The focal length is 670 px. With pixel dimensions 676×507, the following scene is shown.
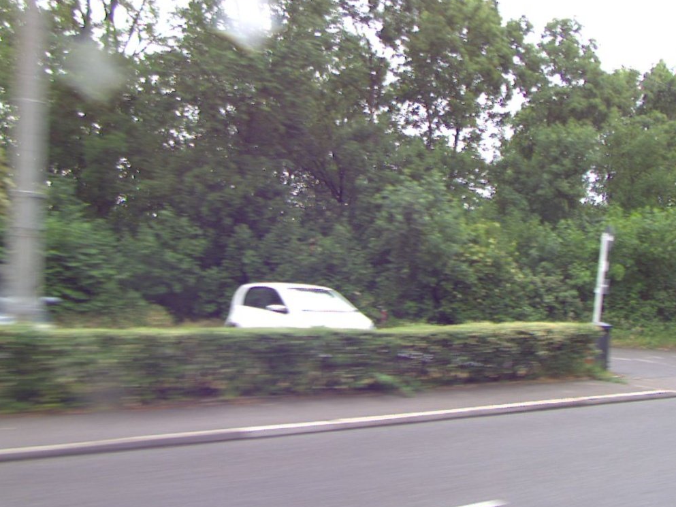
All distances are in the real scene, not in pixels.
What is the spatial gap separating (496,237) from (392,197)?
4.28 m

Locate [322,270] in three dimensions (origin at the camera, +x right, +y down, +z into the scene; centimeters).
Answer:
(-58, 58, 2360)

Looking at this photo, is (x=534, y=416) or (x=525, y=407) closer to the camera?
(x=534, y=416)

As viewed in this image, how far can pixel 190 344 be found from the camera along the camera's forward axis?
28.6ft

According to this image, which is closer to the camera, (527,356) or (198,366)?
(198,366)

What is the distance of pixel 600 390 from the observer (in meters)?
11.4

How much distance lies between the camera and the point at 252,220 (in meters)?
23.3

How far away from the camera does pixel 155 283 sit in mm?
21494

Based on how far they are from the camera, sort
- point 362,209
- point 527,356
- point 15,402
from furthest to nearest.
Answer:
point 362,209, point 527,356, point 15,402

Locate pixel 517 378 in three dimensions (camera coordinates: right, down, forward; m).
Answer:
(3.14, 2.13, 11.90)

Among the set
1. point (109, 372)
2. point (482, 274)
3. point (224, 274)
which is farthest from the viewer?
point (482, 274)

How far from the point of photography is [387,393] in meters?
9.92

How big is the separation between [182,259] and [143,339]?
44.3ft

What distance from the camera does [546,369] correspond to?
12772mm

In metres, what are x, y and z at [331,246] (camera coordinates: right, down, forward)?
(-0.25, -0.22, 22.72)

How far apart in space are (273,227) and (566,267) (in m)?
11.2

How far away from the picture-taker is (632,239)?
24134mm

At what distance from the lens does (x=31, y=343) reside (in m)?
7.34

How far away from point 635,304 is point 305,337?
18880mm

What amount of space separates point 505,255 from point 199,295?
11030 millimetres

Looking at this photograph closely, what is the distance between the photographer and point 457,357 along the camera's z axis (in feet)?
36.0

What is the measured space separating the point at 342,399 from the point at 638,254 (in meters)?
18.4

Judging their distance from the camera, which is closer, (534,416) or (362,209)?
(534,416)
